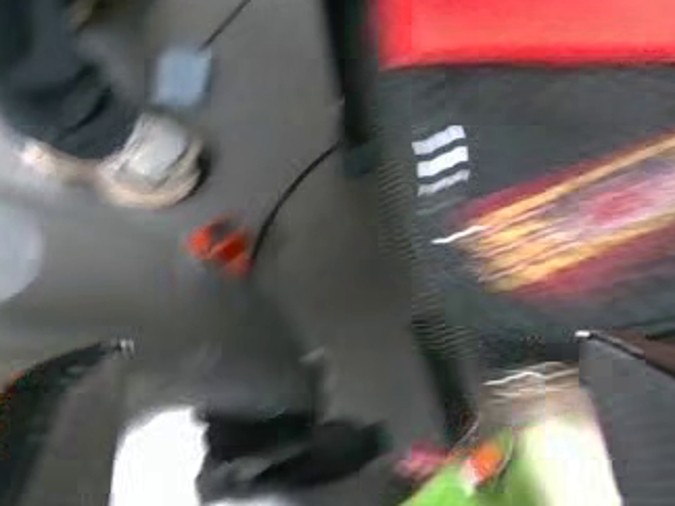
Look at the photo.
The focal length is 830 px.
<question>Depth to the surface at (176, 339), please.</question>
<answer>42.6 cm</answer>
<question>Depth to the surface at (636, 456), please.</question>
<answer>9.3 cm</answer>
<question>Depth to the surface at (571, 260), please.</question>
<answer>16.9 cm</answer>
<question>Depth to the surface at (42, 293), please.</question>
<answer>33.5 cm</answer>
<question>Depth to the surface at (665, 34), please.</question>
<answer>19.0 cm</answer>
